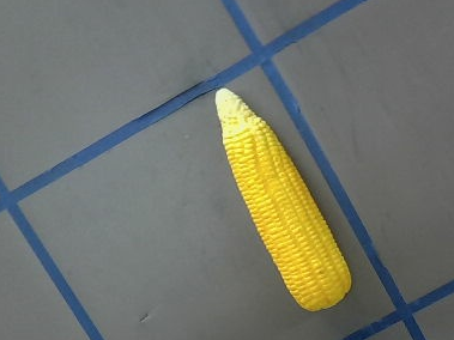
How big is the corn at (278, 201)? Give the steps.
Actual size ≈ 18.3 cm
Endpoints: (220, 90), (332, 304)
Size in pixels = √((332 − 220)² + (304 − 90)²) = 242 px
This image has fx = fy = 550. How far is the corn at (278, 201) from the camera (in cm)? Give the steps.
Distance = focal length × actual size ÷ size in pixels = 550 × 18.3 ÷ 242 = 41.6 cm
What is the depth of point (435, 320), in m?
0.472
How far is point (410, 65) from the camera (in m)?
0.442
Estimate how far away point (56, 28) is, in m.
0.432
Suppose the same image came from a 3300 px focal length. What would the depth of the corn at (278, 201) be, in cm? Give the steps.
Distance = focal length × actual size ÷ size in pixels = 3300 × 18.3 ÷ 242 = 249.5 cm
